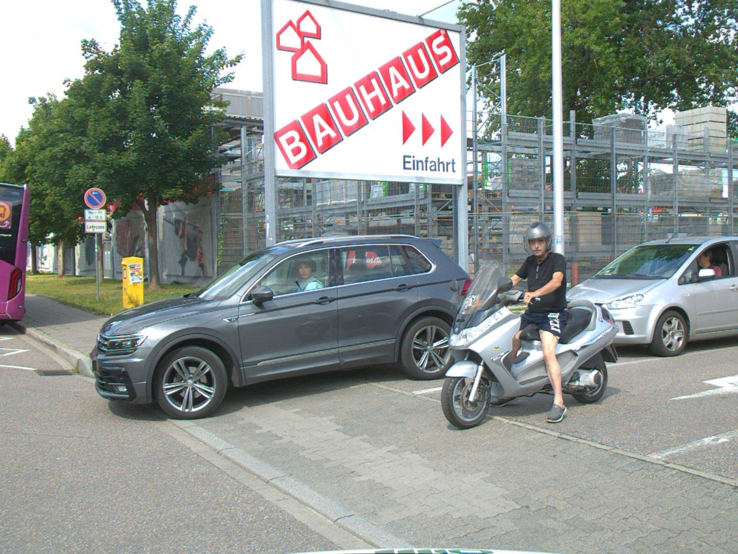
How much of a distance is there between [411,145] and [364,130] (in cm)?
102

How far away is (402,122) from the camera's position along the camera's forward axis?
44.9 ft

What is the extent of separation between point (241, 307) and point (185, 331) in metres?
0.60

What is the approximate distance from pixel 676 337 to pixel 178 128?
19279mm

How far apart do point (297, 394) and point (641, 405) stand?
3552mm

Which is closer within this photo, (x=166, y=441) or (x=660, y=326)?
(x=166, y=441)

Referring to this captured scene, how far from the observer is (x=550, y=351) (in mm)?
6495

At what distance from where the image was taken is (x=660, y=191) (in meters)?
21.3

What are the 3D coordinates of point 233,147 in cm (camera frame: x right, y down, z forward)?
(-532, -486, 2950)

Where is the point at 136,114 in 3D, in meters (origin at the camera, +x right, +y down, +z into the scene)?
(-7.44, -4.95, 24.06)

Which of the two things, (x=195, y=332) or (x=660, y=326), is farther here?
(x=660, y=326)

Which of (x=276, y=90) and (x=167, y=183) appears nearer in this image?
(x=276, y=90)

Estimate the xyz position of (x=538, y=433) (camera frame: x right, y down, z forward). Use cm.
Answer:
(139, 121, 604)

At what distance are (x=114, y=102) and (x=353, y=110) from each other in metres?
13.7

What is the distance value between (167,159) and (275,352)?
19.1 meters

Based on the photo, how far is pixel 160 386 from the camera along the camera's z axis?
734 centimetres

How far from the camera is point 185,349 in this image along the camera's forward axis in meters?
7.45

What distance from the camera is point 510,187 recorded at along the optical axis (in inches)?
666

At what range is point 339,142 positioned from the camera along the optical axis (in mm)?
13018

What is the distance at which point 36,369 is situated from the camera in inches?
443

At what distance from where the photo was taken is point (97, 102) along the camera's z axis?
83.2 ft

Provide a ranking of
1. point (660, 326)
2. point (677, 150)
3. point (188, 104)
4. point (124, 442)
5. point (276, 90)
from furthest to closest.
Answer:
point (188, 104), point (677, 150), point (276, 90), point (660, 326), point (124, 442)

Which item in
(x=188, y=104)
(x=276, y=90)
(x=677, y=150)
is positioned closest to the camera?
(x=276, y=90)
